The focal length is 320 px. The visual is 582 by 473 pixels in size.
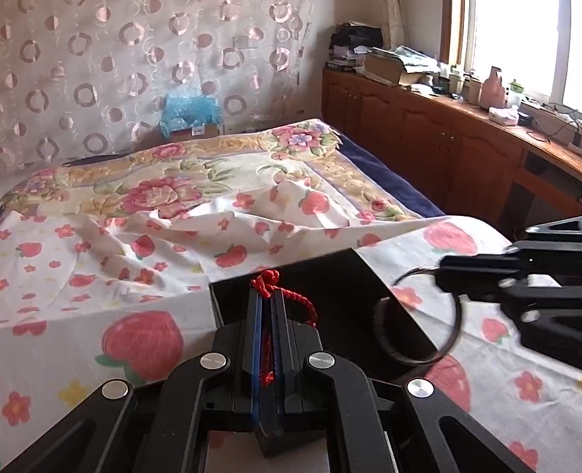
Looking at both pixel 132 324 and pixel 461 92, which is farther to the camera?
pixel 461 92

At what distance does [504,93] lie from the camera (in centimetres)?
119.2

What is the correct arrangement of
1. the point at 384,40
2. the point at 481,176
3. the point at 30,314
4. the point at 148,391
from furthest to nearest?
1. the point at 384,40
2. the point at 481,176
3. the point at 30,314
4. the point at 148,391

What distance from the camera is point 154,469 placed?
4.1cm

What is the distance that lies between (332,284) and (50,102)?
1.957 m

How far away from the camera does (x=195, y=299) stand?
0.951 feet

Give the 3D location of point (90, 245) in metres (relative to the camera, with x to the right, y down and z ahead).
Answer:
(-0.534, 0.032, 0.724)

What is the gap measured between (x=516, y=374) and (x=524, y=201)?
139.6cm

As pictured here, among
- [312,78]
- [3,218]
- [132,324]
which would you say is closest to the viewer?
[132,324]

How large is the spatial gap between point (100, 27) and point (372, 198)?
66.92 inches

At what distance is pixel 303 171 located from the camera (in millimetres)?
1135

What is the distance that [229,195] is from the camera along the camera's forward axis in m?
0.964

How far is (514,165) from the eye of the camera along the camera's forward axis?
3.461 feet

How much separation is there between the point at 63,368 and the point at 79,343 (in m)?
0.031

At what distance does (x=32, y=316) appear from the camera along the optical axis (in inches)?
15.54

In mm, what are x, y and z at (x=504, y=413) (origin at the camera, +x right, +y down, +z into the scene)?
(185, 152, 191)

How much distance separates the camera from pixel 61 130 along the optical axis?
4.759 ft

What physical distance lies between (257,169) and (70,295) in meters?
0.783

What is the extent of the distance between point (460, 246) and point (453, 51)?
1.797m

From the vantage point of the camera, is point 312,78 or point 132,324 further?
point 312,78

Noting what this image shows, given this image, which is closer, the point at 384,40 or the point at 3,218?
the point at 3,218

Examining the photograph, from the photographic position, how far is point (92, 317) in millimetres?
255

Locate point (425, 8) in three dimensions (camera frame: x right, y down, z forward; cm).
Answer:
(90.0, -143.1, 149.4)
